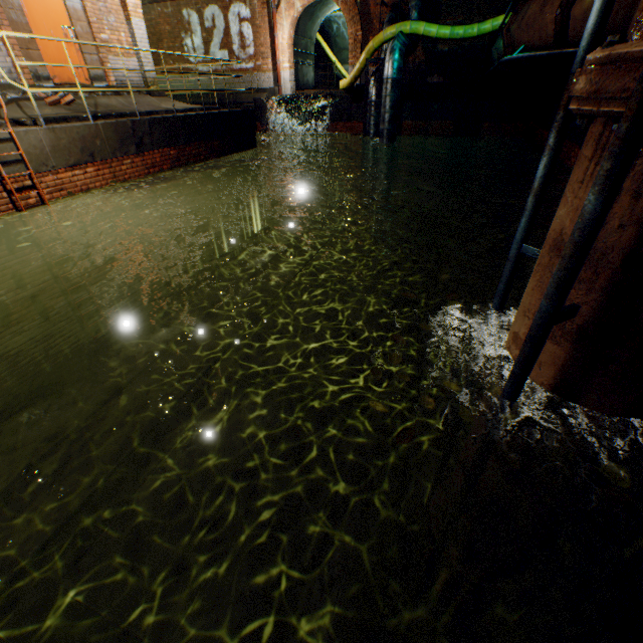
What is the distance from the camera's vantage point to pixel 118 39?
8.96m

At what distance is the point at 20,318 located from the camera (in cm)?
610

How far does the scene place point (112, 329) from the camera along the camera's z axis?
7941 millimetres

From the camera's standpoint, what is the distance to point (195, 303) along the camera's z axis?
966 cm

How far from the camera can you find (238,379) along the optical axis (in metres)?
7.77

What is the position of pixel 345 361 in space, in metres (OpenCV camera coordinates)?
(0.62, 1.05, 8.48)

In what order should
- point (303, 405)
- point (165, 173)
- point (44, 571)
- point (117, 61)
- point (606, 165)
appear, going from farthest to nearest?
point (117, 61) → point (165, 173) → point (303, 405) → point (44, 571) → point (606, 165)

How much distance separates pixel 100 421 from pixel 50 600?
9.48 feet

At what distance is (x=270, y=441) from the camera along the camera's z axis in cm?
654

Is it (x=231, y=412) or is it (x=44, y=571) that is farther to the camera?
(x=231, y=412)

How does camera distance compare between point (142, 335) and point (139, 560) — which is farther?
point (142, 335)

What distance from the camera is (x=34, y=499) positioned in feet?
17.5

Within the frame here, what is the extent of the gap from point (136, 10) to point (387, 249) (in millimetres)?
11167

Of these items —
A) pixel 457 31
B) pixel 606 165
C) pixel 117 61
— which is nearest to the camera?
pixel 606 165

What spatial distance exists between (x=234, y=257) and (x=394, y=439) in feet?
28.3

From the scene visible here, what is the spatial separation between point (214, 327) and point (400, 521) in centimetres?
671

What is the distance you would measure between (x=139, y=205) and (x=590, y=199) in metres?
9.08

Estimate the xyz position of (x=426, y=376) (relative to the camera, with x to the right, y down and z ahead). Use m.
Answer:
(2.47, 1.29, 7.57)

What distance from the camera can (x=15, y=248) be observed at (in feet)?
19.1

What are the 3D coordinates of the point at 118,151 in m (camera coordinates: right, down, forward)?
(-4.55, -3.81, 7.20)

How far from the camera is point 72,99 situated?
7.69 meters

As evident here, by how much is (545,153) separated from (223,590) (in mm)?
6244

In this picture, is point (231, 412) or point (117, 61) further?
point (117, 61)
